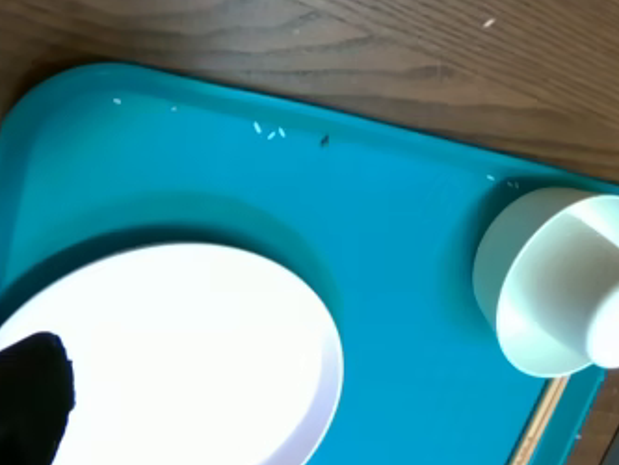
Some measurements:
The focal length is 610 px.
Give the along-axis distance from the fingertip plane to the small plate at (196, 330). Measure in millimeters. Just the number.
165
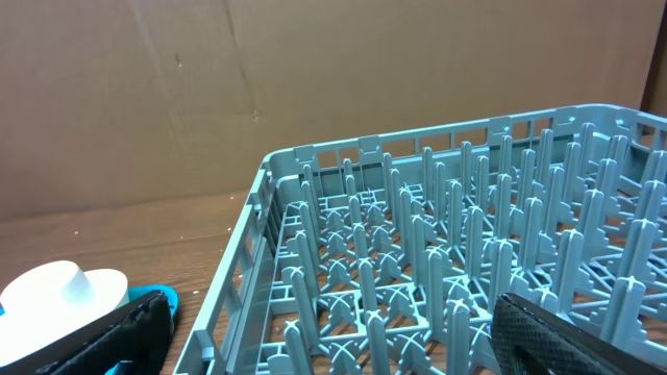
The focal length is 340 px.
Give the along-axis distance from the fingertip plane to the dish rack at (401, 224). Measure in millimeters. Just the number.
255
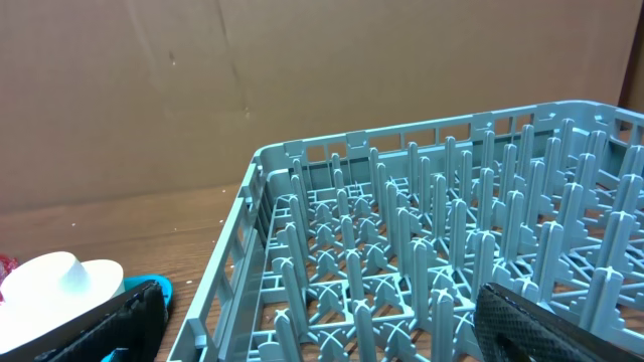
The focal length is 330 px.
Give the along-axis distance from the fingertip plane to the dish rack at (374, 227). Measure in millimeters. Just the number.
271
